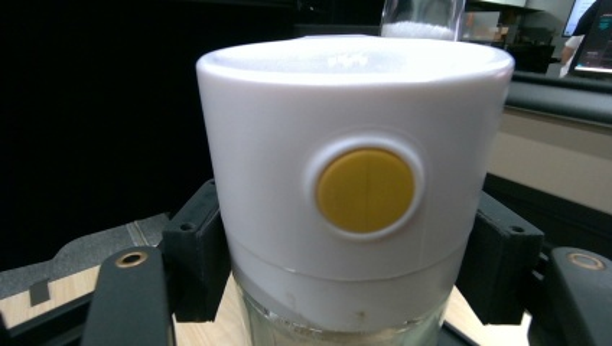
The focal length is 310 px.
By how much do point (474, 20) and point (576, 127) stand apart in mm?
4880

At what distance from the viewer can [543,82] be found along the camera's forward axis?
1.437m

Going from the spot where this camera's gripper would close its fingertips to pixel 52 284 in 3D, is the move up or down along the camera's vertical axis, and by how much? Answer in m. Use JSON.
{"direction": "down", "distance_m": 0.153}

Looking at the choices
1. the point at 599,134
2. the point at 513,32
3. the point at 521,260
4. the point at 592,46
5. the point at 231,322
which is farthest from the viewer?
the point at 513,32

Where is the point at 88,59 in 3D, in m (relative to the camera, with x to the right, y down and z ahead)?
(-0.751, -0.392, 1.079)

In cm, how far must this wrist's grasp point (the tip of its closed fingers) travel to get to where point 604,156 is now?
153.1

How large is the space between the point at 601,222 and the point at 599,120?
411 millimetres

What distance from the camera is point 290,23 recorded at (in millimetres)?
1520

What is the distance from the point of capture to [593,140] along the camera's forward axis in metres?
1.178

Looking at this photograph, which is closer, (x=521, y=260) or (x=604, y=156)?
(x=521, y=260)

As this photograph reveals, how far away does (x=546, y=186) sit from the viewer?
134.1cm

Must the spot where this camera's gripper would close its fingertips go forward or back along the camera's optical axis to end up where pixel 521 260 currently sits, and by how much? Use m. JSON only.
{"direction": "back", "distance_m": 0.044}

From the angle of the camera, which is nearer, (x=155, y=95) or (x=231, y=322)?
(x=231, y=322)

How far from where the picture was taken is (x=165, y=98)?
4.226 feet

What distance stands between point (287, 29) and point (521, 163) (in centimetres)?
124.4

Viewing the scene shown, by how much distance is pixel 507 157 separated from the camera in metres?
1.434

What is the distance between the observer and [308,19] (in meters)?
1.495

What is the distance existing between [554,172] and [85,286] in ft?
5.291

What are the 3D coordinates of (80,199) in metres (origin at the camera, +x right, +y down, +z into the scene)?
(-0.876, 0.105, 1.211)

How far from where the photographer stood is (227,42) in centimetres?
136.6

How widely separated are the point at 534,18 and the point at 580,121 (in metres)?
4.926

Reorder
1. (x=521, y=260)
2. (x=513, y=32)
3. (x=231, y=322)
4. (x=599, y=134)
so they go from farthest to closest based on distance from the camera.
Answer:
(x=513, y=32) > (x=599, y=134) > (x=231, y=322) > (x=521, y=260)

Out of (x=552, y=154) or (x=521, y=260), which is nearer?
(x=521, y=260)

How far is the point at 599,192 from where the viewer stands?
1.207 m

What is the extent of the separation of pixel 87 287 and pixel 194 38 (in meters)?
1.109

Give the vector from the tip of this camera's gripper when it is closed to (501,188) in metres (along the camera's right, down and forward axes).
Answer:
(0.929, 0.067, 1.380)

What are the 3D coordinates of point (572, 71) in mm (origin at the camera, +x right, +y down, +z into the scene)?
(1309, -499, 1529)
